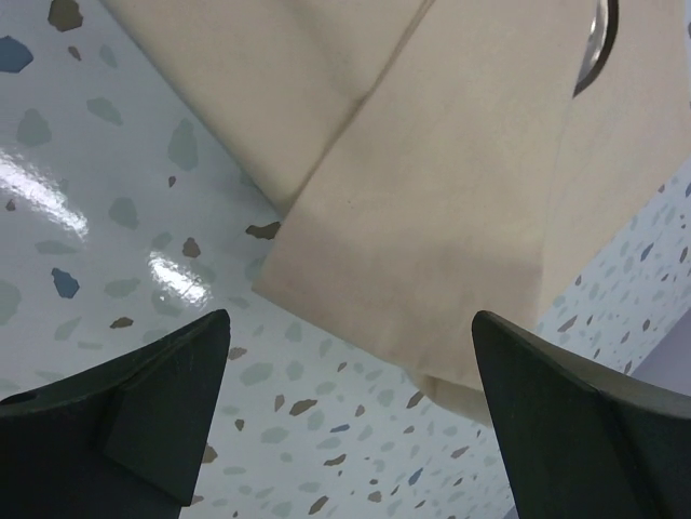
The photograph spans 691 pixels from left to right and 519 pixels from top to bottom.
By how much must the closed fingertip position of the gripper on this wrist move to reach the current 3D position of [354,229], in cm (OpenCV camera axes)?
(0.2, -3.6, 6.5)

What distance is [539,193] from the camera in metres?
0.260

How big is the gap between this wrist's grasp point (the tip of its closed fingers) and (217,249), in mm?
102

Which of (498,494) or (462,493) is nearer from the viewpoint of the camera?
(462,493)

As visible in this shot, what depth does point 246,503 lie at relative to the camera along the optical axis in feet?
1.012

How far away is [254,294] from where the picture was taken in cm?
24.1

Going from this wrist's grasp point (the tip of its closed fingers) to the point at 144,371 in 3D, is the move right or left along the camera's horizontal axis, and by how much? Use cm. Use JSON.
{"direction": "left", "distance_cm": 4.3}

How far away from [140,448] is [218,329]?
0.168 ft

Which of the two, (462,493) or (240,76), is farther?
(462,493)

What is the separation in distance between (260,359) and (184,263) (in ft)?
0.264

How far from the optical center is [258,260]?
9.16 inches

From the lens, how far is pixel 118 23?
163mm

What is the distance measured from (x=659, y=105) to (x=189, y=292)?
0.384 metres

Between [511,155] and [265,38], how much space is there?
14.5 centimetres

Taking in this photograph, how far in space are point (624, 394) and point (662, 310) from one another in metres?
0.552

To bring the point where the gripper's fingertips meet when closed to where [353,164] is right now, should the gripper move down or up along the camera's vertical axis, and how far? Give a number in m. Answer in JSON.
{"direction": "up", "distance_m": 0.068}

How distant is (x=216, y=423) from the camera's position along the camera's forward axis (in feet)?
0.870

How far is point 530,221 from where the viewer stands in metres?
0.266

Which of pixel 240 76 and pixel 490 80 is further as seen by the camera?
pixel 490 80

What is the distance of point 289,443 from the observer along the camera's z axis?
11.97 inches

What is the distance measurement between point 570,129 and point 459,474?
0.348 m

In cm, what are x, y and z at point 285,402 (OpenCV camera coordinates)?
(-4.6, 9.2, 28.6)

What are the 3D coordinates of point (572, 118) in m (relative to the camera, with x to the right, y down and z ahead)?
(0.156, -0.106, 0.301)

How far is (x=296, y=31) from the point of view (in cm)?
19.0

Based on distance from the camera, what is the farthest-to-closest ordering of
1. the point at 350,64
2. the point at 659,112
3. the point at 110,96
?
the point at 659,112 → the point at 350,64 → the point at 110,96

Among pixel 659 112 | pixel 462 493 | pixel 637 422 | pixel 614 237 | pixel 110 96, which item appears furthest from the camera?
pixel 462 493

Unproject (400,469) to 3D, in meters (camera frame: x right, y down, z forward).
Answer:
(0.042, 0.185, 0.385)
